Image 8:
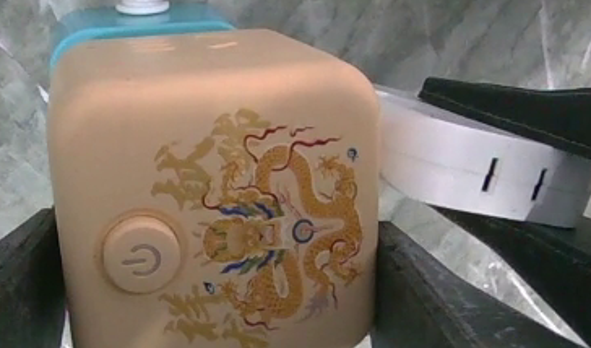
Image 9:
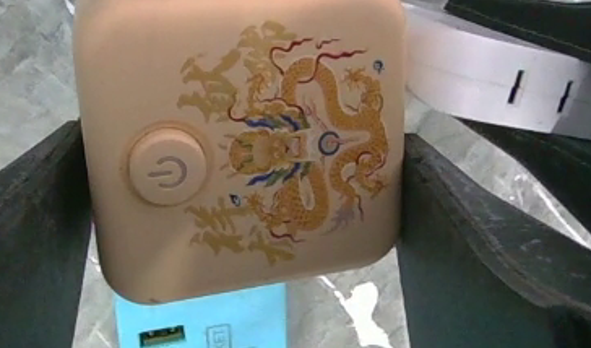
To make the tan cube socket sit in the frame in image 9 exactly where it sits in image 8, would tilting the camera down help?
No
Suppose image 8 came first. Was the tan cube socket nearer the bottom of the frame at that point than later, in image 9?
Yes
